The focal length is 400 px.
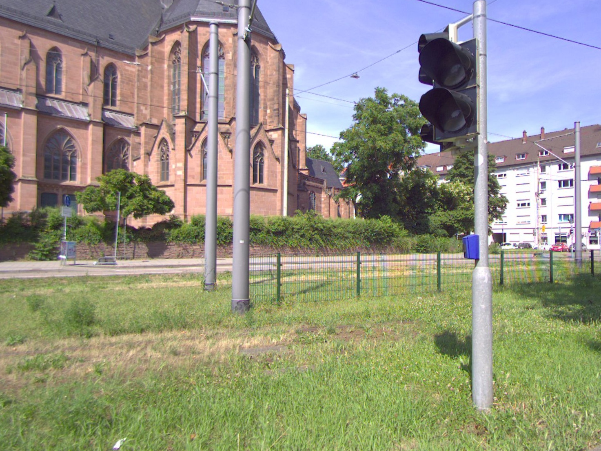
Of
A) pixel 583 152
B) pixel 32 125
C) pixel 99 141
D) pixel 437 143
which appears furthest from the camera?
pixel 583 152

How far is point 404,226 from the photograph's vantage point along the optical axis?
157ft

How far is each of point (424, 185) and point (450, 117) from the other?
1873 inches

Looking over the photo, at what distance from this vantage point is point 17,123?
116 feet

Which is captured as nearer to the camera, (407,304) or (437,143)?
(437,143)

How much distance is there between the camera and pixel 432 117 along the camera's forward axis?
327 centimetres

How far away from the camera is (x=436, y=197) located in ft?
158

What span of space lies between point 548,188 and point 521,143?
1188 cm

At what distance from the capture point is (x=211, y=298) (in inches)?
394

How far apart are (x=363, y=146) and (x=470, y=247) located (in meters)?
35.4

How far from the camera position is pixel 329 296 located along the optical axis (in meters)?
9.91

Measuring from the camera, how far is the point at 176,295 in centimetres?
1039

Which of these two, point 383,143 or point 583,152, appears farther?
point 583,152

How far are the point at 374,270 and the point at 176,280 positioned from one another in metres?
8.56

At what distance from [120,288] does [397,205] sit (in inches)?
1783

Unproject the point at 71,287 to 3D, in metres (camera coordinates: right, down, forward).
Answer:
(-6.81, 1.77, 12.39)

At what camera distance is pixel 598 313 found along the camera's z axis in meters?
7.19

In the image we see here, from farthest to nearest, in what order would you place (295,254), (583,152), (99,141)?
(583,152), (99,141), (295,254)

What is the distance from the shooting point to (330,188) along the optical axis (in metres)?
68.0

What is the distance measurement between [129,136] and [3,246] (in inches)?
771

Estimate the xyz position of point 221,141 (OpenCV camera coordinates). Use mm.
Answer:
(-6952, -7168, 36171)

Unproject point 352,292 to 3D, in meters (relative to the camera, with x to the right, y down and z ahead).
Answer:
(1.36, 1.68, 10.39)
